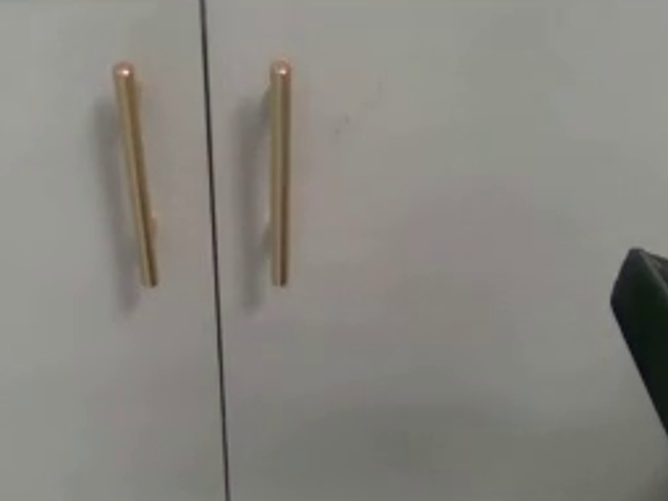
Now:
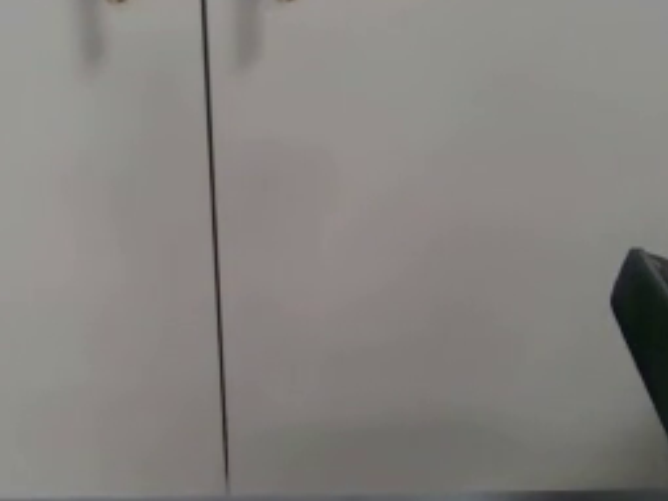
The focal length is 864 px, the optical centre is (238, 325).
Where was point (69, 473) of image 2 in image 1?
out of view
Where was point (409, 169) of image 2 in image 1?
[381, 373]
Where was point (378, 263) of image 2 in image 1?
[357, 435]
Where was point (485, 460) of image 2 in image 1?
out of view
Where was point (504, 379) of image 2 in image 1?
out of view
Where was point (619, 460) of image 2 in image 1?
out of view
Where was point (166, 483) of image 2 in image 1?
out of view
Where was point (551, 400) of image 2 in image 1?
out of view
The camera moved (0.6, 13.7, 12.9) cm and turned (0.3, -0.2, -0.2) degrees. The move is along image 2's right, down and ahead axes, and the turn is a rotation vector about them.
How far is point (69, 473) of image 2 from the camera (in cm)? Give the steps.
In image 1: out of view, so can't triangulate
Estimated depth ≈ 74.7 cm
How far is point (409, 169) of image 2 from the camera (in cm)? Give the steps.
In image 1: (381, 373)
Lens distortion: small
Without the rotation = (381, 373) rotated by (-0.3, 0.2, 0.2) degrees = (384, 378)
Parallax in y = 378 - 169 = 209 px
Pixels from centre = 378 - 325 = 53 px
Depth = (focal length * move down - pixels from centre * move ahead) / parallax = (864 * 13.7 - 53 * 12.9) / 209 = (11836.8 - 683.7) / 209 = 11153.1 / 209 = 53.4 cm
